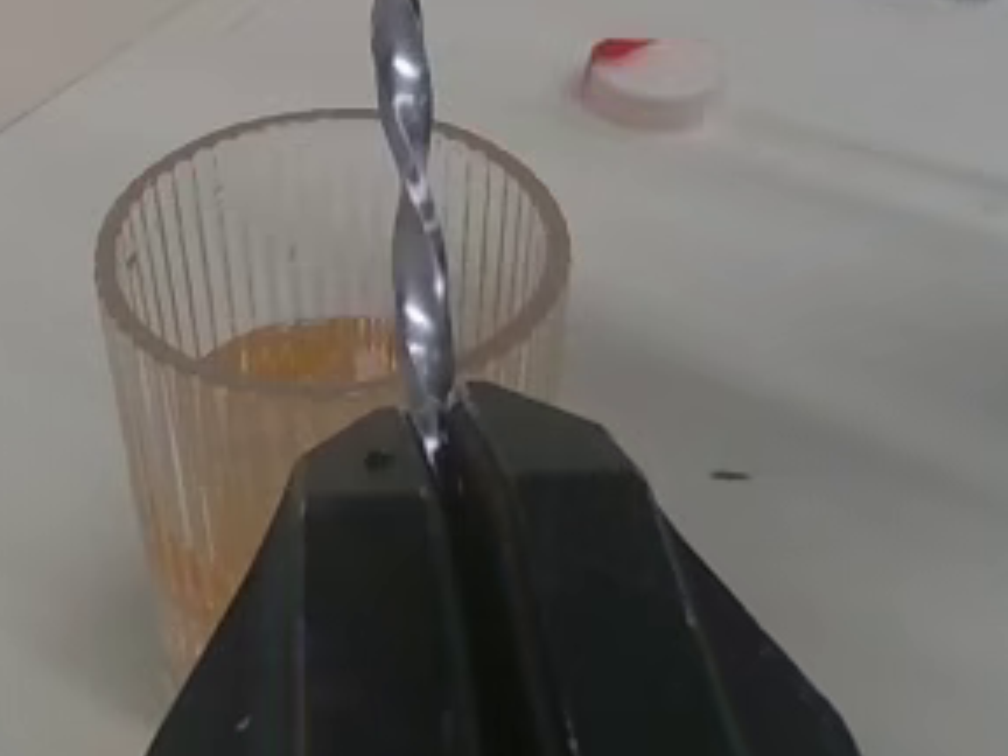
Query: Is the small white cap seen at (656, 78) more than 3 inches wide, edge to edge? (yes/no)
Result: no
